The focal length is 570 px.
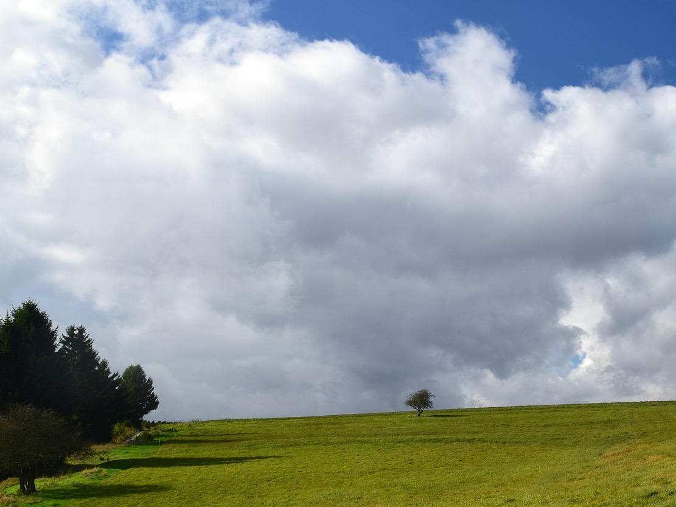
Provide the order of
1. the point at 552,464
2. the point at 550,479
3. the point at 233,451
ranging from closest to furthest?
the point at 550,479, the point at 552,464, the point at 233,451

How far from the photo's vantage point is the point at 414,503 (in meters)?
39.9

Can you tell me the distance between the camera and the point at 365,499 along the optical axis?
4321 centimetres

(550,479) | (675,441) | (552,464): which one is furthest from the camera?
(675,441)

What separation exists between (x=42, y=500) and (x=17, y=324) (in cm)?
3163

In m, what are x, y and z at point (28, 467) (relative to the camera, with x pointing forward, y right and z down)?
(53.59, -29.09, 20.07)

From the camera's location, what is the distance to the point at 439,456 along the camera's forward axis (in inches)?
2547

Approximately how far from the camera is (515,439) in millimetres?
76541

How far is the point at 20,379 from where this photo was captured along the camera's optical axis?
233 ft

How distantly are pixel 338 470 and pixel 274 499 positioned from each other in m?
13.2

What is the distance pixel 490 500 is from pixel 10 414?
1907 inches

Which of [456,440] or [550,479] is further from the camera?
[456,440]

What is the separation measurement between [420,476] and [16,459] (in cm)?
3752

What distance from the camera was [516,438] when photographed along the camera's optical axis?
255 feet

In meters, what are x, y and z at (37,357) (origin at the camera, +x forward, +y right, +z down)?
(72.56, -38.30, 13.21)

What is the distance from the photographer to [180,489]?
51.0 meters

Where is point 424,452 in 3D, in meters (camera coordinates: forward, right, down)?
(68.12, 10.32, 23.70)

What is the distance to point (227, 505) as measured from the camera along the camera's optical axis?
44.3 meters

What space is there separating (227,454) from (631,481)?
2087 inches

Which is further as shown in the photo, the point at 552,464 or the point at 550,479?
the point at 552,464

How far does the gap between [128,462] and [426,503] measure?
44132 millimetres

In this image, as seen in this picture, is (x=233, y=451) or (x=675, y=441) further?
(x=233, y=451)

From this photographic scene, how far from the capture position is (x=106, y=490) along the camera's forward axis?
169ft
